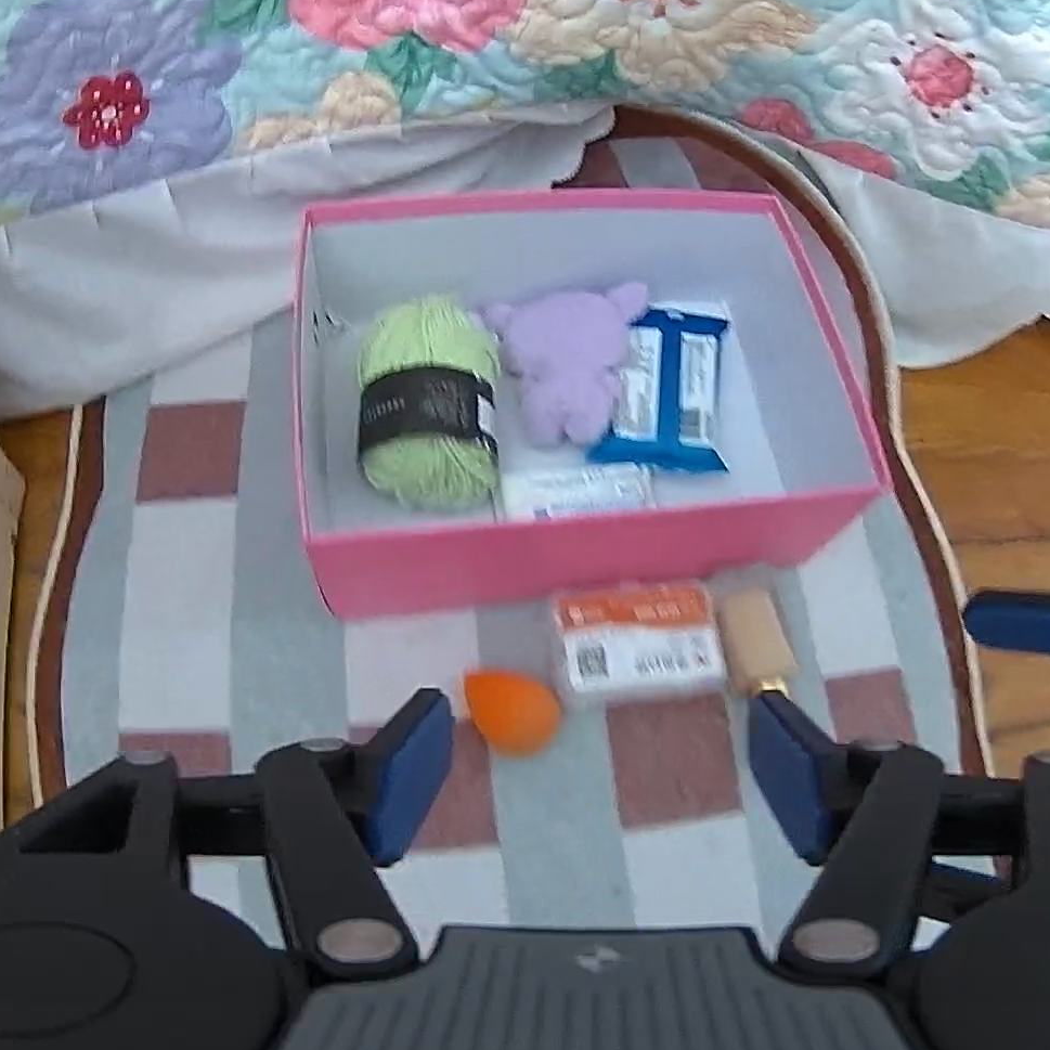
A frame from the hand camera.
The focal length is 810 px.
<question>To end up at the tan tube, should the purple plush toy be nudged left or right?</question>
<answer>Right.</answer>
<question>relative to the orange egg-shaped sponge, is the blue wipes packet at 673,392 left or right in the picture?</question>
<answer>Right.</answer>
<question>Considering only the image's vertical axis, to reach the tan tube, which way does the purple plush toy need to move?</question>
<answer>Down.</answer>
